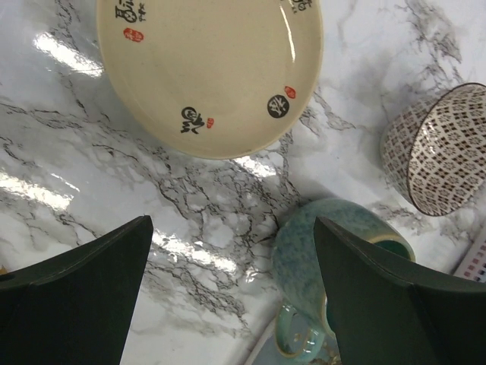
On the horizontal axis of the image, the gripper is positioned relative to the dark teal mug on the left.
From the lime-rimmed cream plate at pixel x=216, y=75, the jaws are off to the right as seen in the photo.
In this shot, the vertical image direction of the lime-rimmed cream plate at pixel x=216, y=75 with respect to the dark teal mug is up.
